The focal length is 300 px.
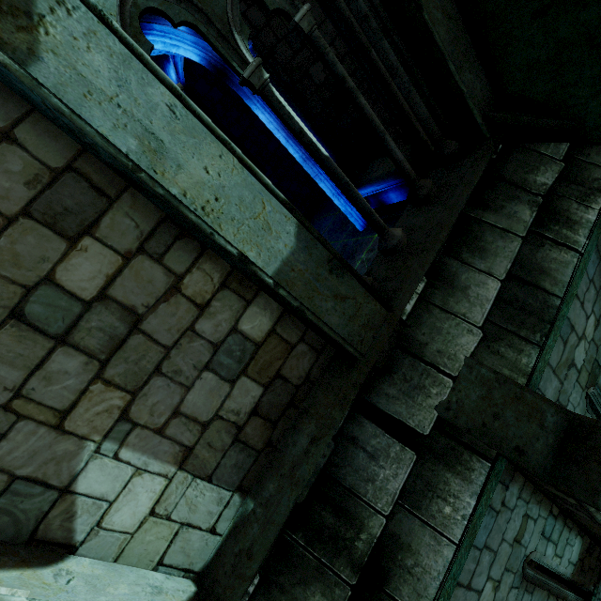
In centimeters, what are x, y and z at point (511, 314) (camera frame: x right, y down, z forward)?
(225, 15, 321)

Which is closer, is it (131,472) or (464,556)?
(131,472)

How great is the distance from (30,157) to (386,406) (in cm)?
348

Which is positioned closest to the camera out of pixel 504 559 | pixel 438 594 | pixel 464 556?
pixel 438 594

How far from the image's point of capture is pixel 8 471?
208 cm

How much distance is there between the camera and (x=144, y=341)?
7.95ft

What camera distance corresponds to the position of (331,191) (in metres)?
6.36

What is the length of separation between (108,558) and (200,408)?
4.30 ft

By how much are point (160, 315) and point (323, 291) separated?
54.8 inches

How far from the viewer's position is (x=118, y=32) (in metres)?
1.81

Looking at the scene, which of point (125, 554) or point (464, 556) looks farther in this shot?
point (464, 556)

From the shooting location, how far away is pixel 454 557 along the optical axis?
2.68 m

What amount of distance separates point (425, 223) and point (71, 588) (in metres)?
4.49

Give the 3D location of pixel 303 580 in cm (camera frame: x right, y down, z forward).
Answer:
(3, 244, 261)

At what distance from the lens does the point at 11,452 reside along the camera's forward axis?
81.7 inches

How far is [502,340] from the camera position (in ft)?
10.3

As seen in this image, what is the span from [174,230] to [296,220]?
1003 millimetres

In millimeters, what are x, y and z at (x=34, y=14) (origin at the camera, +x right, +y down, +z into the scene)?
(-1455, -1563, 1643)

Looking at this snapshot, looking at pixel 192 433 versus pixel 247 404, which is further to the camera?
pixel 247 404

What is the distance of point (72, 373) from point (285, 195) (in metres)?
8.37

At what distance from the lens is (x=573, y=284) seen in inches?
133

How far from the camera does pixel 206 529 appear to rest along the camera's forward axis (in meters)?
2.79

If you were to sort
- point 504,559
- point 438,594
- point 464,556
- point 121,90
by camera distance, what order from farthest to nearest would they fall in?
1. point 504,559
2. point 464,556
3. point 438,594
4. point 121,90
